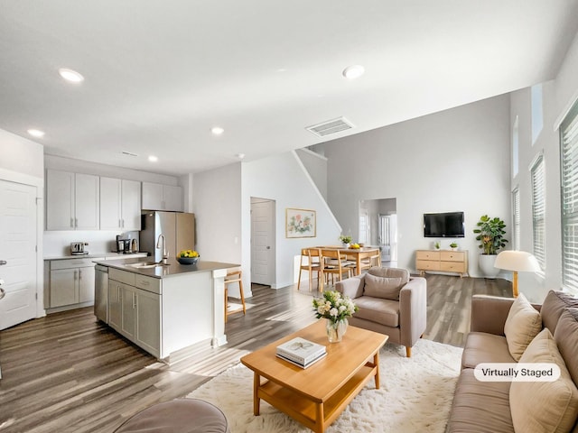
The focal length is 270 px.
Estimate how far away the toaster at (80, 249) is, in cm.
483.2
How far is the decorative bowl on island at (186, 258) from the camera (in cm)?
336.9
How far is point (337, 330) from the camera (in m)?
2.146
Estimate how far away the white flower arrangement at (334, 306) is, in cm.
210.9
